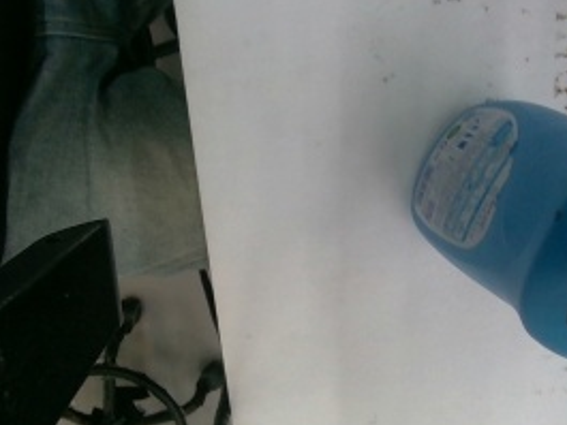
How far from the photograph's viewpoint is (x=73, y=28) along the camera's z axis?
372 mm

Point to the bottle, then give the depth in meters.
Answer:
(531, 199), 0.157 meters

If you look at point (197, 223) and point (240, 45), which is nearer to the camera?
point (240, 45)

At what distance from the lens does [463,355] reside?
31.4 cm

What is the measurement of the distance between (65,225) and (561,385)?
1.282 ft

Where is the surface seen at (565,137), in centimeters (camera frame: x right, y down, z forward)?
(10.0, -2.7, 16.0)

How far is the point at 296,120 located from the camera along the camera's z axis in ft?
0.933

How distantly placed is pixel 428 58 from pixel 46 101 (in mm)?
290

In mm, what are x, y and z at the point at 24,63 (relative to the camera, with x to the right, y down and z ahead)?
(-197, -115, 359)

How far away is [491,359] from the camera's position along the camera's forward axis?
314 millimetres

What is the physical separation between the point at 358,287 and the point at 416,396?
92 mm

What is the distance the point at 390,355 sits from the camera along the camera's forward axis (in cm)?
31.6

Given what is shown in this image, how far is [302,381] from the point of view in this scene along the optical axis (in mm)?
323

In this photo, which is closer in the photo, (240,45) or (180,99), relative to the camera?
(240,45)

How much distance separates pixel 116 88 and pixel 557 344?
37.6cm

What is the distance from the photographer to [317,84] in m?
0.279

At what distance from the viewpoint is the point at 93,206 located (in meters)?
0.378

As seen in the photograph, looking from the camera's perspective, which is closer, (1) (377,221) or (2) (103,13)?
(1) (377,221)
